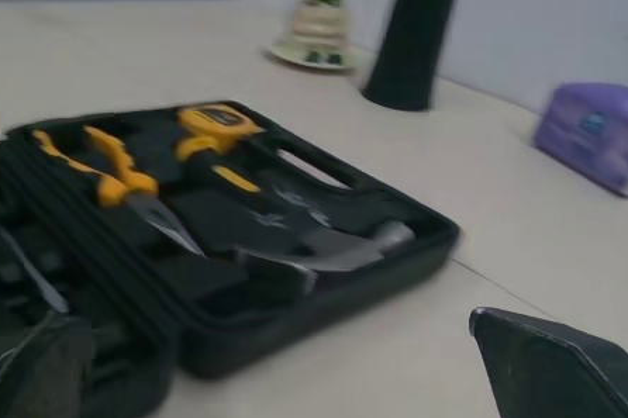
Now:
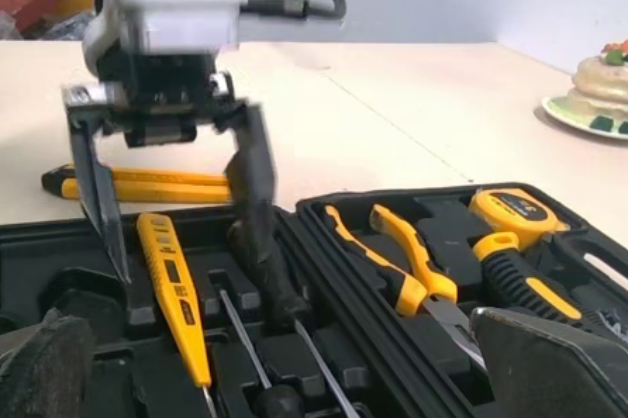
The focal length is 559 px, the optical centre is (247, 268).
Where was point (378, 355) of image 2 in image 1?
[72, 238]
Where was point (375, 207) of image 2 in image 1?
[84, 128]
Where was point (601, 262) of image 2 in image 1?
[286, 152]
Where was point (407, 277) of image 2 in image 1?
[109, 179]
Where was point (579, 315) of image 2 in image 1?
[257, 189]
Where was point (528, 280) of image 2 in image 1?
[216, 168]
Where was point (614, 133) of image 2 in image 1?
[322, 63]
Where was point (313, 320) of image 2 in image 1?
[14, 222]
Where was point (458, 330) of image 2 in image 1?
[151, 212]
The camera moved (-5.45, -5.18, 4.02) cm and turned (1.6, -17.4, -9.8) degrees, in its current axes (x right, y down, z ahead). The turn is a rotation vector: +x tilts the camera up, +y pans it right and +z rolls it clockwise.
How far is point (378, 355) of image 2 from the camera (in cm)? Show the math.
Same point in image 1: (72, 238)
Lens distortion: small
Without the rotation = (72, 238) rotated by (-1.6, 17.4, 9.8) degrees = (252, 241)
Parallax in x = 252 - 378 = -126 px
Pixels from centre = 252 - 247 = 5 px
Depth = (focal length * move right - pixels from centre * move ahead) / parallax = (559 * (-5.45) - 5 * 4.02) / (-126) = (-3046.55 - 20.1) / (-126) = -3066.65 / (-126) = 24.3 cm
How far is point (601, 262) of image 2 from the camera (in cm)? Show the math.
Same point in image 1: (286, 152)
Lens distortion: small
Without the rotation = (286, 152) rotated by (-1.6, 17.4, 9.8) degrees = (484, 184)
Parallax in x = 484 - 601 = -117 px
Pixels from centre = 484 - 247 = 237 px
Depth = (focal length * move right - pixels from centre * move ahead) / parallax = (559 * (-5.45) - 237 * 4.02) / (-117) = (-3046.55 - 952.74) / (-117) = -3999.29 / (-117) = 34.2 cm
